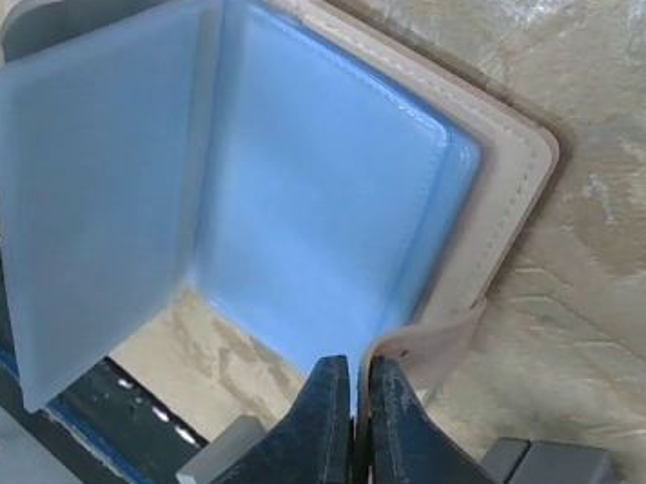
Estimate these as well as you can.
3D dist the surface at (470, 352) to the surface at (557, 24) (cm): 7.9
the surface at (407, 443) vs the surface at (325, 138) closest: surface at (407, 443)
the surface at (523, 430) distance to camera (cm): 17.0
